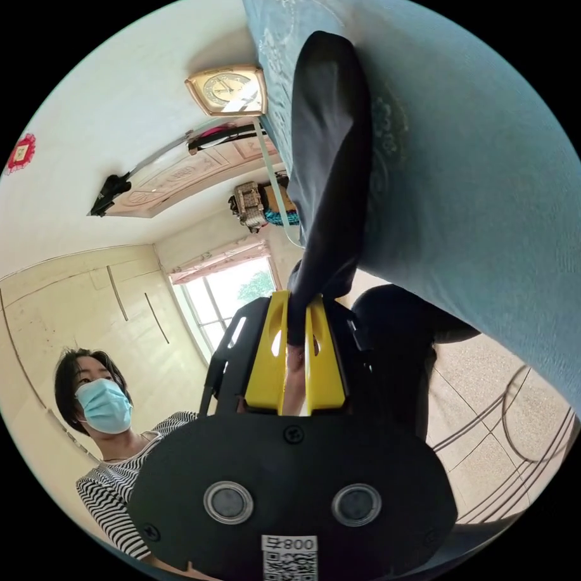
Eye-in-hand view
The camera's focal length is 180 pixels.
The point at (215, 200) sits 2.7 m from the camera.
The difference in camera distance, the point at (192, 281) minus the point at (167, 218), is 1.5 m.
The actual distance between the point at (197, 160) and the point at (192, 281) is close to 3.2 m.
The point at (185, 182) and the point at (215, 200) sit about 0.9 m from each other.
Looking at the point at (187, 363) and the point at (185, 182), the one further back is the point at (187, 363).
The nearer to the camera, of the point at (210, 170) and the point at (197, 160), is the point at (197, 160).
